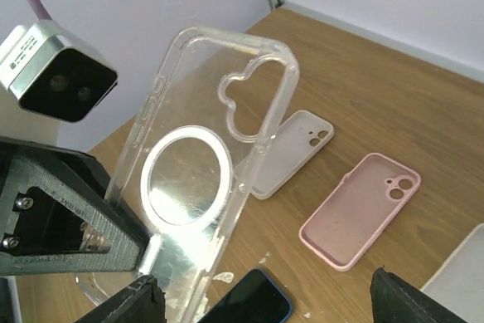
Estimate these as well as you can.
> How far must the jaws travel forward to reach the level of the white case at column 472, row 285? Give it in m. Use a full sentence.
The fingertips would draw even with the white case at column 472, row 285 after a forward move of 0.16 m.
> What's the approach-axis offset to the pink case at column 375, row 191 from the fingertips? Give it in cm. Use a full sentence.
Depth-wise, along the approach, the pink case at column 375, row 191 lies in front of the fingers by 28 cm.
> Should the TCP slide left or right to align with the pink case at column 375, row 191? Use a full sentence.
In this image, the pink case at column 375, row 191 sits on the gripper's right.
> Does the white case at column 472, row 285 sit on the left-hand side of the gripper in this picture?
no
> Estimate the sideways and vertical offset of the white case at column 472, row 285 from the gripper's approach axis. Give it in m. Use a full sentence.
To center the white case at column 472, row 285 on the tool axis, the gripper moves 0.20 m to the right and 0.16 m down.
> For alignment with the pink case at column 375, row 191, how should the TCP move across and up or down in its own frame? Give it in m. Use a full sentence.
The sideways and vertical offset from the gripper's axis to the pink case at column 375, row 191 is 0.13 m to the right and 0.12 m down.
